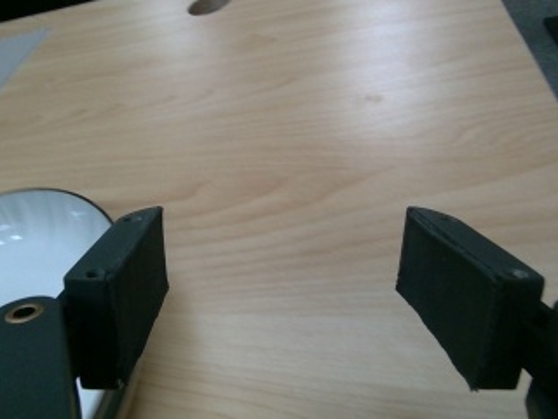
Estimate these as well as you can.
Input: Distance from camera: which is greater, the point at (476,332) or the point at (377,159)?
Output: The point at (377,159), by depth.
Input: Judging by depth only, is the point at (551,142) nearer to the viewer than the point at (183,37)? Answer yes or no.
Output: Yes
Input: Work out how far the point at (6,241) is from the camera's viewpoint. Report lengths in centimetres.
Output: The camera is 19.7 cm from the point at (6,241).
